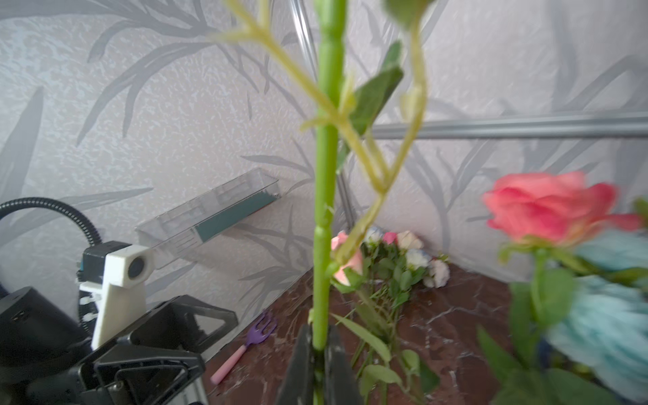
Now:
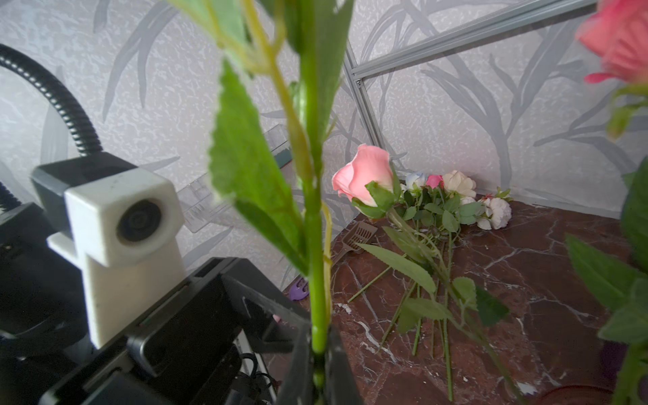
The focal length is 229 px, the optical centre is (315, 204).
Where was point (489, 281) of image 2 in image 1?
[430, 336]
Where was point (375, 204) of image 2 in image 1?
[348, 283]
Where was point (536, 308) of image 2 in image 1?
[465, 363]
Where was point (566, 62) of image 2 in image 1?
[487, 167]
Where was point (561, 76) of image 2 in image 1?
[484, 175]
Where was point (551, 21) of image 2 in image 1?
[478, 137]
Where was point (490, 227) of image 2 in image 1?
[432, 285]
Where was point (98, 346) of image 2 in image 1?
moved
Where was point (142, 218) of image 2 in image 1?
moved
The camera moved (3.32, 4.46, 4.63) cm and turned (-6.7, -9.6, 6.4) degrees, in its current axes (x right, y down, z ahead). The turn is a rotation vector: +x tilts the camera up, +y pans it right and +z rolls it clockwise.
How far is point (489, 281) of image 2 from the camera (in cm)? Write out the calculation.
Match in image 1: (430, 336)
Lens distortion: small, but non-square pixels can throw off triangulation
Depth by eye ≈ 47.1 cm
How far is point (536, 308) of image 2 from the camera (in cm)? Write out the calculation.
Match in image 1: (465, 363)
Lens distortion: small, but non-square pixels can throw off triangulation
Depth by eye ≈ 40.4 cm
